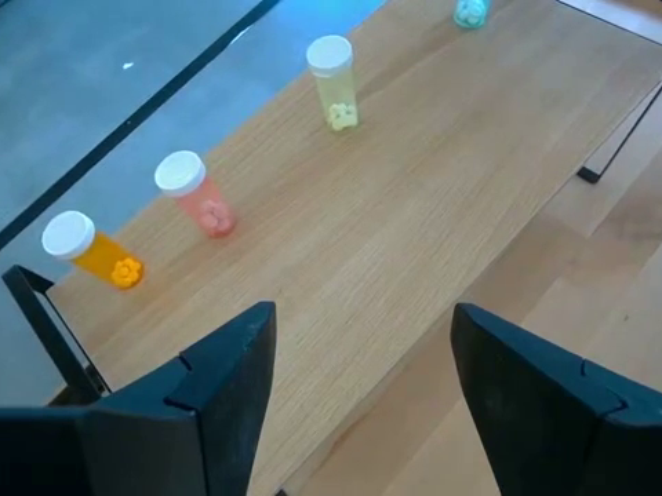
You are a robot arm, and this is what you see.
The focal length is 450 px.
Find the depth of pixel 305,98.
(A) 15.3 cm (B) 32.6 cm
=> B
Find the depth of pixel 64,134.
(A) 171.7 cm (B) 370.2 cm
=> A
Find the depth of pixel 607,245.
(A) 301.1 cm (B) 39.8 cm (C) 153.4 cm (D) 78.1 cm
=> B
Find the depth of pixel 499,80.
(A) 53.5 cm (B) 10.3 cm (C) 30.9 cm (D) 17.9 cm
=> C
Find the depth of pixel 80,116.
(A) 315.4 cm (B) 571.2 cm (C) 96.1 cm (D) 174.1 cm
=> D
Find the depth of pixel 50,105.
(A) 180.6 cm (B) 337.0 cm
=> A
